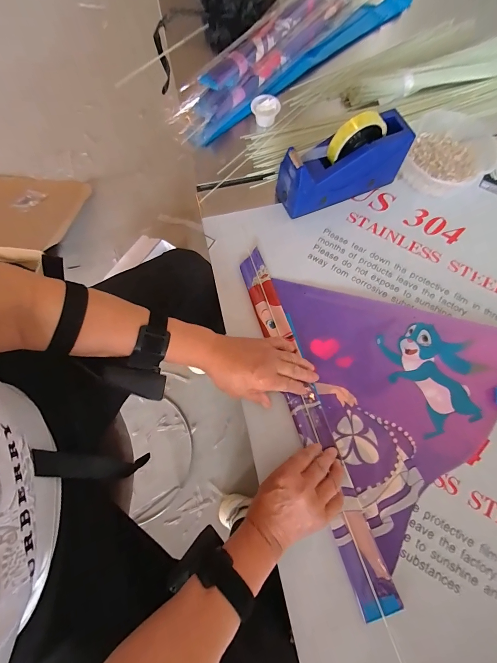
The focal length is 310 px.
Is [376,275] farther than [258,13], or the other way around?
[258,13]

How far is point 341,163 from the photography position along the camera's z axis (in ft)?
1.540

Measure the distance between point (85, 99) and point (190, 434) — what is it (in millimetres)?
1342

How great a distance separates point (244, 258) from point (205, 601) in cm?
43.8

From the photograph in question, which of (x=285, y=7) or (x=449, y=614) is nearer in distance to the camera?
(x=449, y=614)

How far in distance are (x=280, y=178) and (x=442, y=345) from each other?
363mm

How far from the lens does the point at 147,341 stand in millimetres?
347

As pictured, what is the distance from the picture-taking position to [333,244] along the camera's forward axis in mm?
517

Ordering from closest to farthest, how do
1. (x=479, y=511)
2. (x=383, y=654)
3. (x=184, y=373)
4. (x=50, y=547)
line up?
(x=50, y=547)
(x=383, y=654)
(x=479, y=511)
(x=184, y=373)

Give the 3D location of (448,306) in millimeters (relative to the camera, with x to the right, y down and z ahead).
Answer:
(315, -40, 482)

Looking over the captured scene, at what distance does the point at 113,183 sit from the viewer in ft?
3.425

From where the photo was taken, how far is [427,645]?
35.7cm

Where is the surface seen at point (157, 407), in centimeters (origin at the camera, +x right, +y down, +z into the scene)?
(-25.8, 21.5, 87.0)

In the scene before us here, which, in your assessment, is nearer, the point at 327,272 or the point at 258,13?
the point at 327,272

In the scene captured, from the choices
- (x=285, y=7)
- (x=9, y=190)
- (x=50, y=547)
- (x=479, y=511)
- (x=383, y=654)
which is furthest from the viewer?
(x=9, y=190)

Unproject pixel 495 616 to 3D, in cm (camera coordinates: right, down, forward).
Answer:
(29.1, 33.6, 36.2)

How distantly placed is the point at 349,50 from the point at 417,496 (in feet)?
2.783

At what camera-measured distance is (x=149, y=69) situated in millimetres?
1024

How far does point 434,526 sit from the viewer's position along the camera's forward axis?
394mm

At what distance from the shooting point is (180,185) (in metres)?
1.046

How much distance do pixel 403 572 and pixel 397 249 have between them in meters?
0.460

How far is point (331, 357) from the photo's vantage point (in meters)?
0.461

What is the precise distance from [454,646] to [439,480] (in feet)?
0.577
